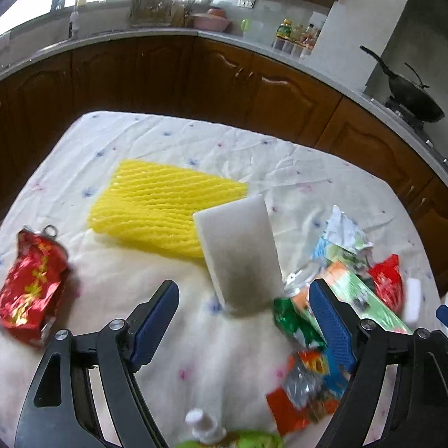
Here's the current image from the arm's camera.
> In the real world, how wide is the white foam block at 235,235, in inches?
Around 2.0 inches.
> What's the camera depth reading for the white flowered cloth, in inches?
Around 5.3 inches.
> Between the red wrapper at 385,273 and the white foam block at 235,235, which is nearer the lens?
The white foam block.
